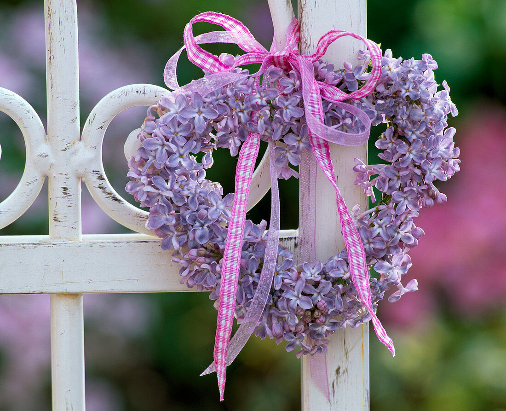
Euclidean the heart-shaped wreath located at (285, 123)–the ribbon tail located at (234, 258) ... 0.073 meters
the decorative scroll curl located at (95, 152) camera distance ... 0.400 meters
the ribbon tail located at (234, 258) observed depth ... 0.376 meters
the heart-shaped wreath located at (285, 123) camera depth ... 0.385 meters
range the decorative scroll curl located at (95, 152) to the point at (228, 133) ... 0.072 meters
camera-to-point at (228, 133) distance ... 0.388 meters
